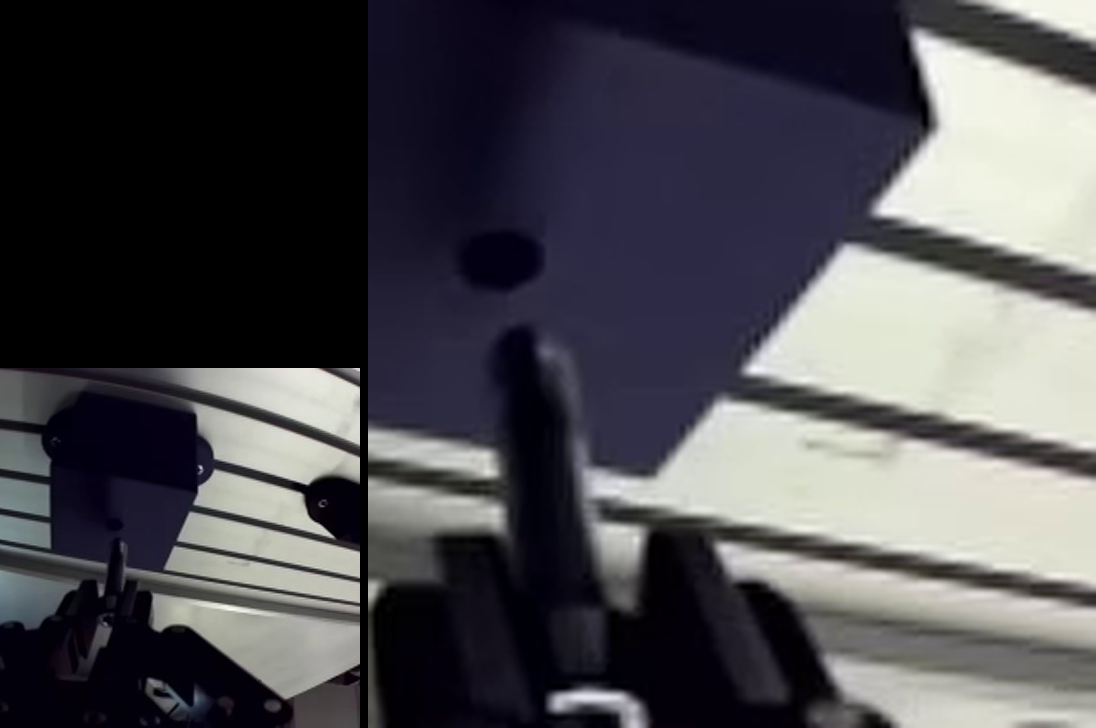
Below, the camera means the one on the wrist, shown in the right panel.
How far away does the bolt at (543,450) sit from the point where this was shot? -> ~18.8 centimeters
From the camera's point of view, is the surface at (379,623) or the surface at (874,49) farther away? -> the surface at (874,49)
Of the surface at (972,459) and the surface at (771,221), which has the smaller depth? -> the surface at (771,221)
I need to know which of the surface at (430,277) and the surface at (1024,585) is farther from the camera. -> the surface at (1024,585)
If you measured straight from the surface at (874,49) to the surface at (972,459) with a ruler, what would you get? -> ~19.8 centimeters
How much distance separates the camera from the surface at (688,62)? -> ~18.3 centimeters
